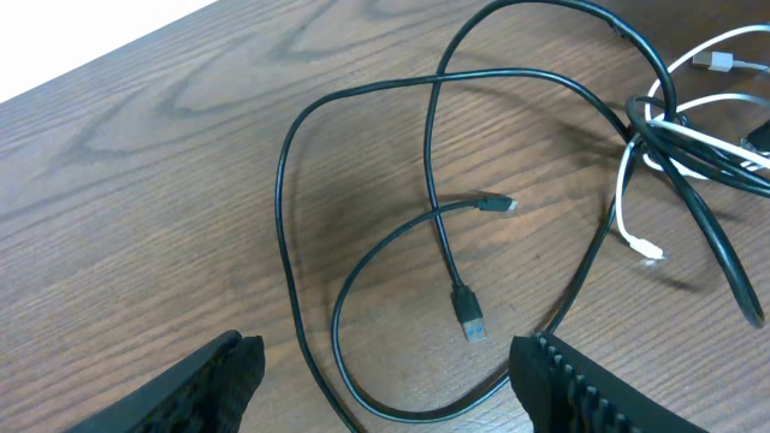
Looking at the gripper, is the small plug @ x=463, y=296 off to its left or its right?
Options: right | left

right

What is the depth value of the small plug @ x=463, y=296?
Options: 14.4 centimetres | 25.4 centimetres

25.4 centimetres

